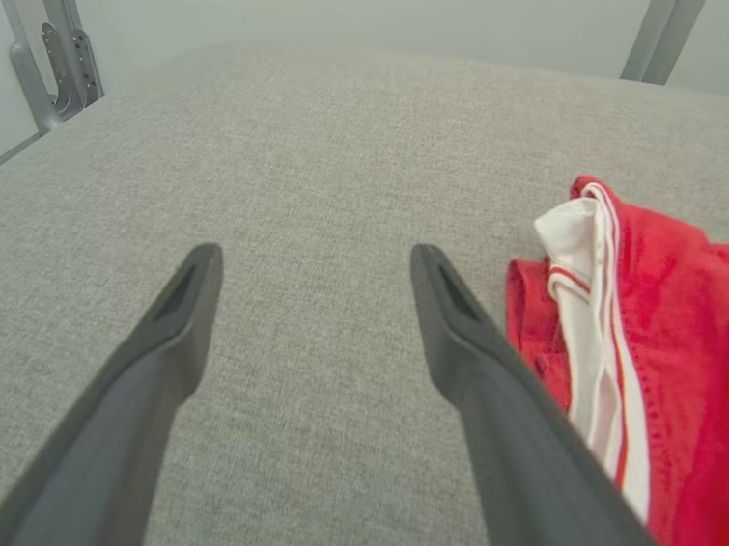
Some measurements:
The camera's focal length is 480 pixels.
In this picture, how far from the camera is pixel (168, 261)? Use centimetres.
21.3 cm

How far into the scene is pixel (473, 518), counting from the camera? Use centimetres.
16.3 cm

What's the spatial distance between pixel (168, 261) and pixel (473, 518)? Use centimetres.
16.0 cm

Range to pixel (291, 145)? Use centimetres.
28.7 cm

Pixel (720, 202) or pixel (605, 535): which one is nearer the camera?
pixel (605, 535)

